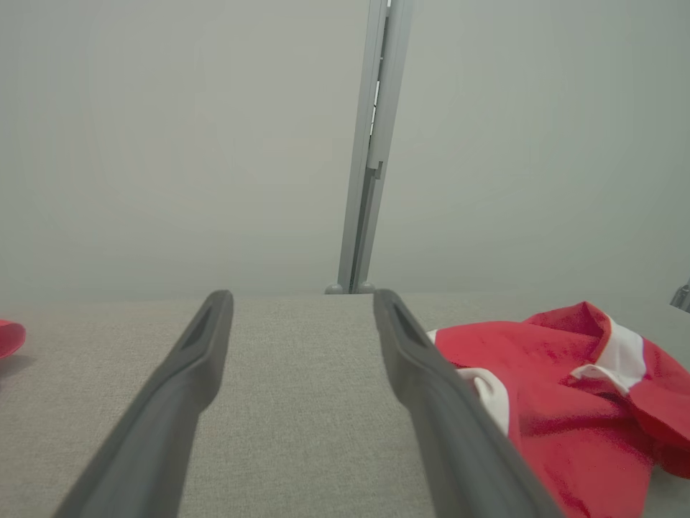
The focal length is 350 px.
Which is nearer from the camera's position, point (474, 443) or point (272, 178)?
point (474, 443)

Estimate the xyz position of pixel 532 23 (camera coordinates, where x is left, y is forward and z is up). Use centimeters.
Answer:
(-33.6, 64.5, 42.4)

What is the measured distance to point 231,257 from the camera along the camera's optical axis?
2.252 feet

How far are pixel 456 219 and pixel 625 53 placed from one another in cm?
44.9

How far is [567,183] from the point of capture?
80.2 cm

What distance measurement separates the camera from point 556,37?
2.183 ft

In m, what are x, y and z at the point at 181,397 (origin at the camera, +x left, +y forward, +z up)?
(0.032, 0.066, -0.027)

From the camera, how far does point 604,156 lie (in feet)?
2.601

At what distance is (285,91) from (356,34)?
0.150m

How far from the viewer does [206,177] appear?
24.02 inches

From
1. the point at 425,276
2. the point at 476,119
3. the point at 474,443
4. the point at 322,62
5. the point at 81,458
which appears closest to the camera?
the point at 474,443

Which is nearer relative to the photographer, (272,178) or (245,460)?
(245,460)

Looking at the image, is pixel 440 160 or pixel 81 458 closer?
pixel 81 458

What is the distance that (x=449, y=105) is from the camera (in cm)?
67.7

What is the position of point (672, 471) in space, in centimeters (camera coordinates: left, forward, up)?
(-20.4, 23.0, -13.2)

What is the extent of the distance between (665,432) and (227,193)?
0.620m

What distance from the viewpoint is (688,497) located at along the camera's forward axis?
24.1 cm

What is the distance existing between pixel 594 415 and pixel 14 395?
40.5 centimetres

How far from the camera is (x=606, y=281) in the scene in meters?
0.945

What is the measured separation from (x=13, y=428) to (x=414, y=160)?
27.04 inches

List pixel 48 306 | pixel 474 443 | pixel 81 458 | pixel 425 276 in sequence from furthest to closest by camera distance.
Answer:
pixel 425 276 → pixel 48 306 → pixel 81 458 → pixel 474 443

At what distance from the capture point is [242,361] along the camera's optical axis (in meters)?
0.308

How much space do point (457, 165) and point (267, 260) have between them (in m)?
0.428
